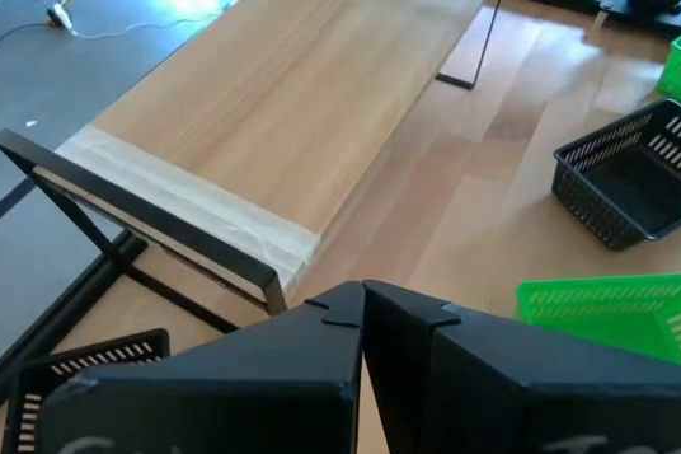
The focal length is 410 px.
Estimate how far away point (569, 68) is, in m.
0.540
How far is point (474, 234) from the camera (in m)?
0.409
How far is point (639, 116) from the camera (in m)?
0.422
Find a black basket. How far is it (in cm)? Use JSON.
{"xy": [639, 178], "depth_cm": 43.4}
